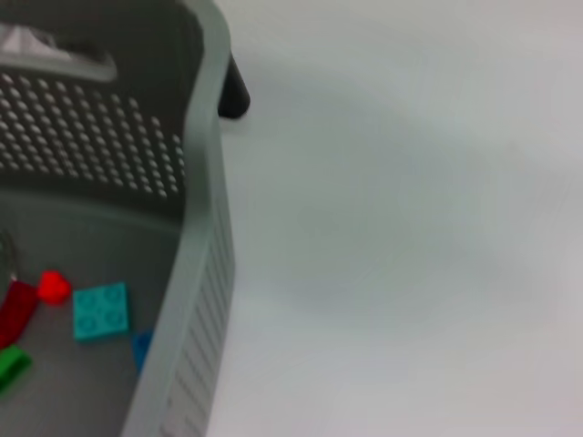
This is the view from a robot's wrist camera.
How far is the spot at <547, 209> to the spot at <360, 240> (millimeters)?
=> roughly 132 millimeters
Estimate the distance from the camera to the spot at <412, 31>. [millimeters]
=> roughly 473 millimeters
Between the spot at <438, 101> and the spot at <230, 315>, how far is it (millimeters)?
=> roughly 233 millimeters
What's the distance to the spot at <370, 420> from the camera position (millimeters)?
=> roughly 315 millimeters
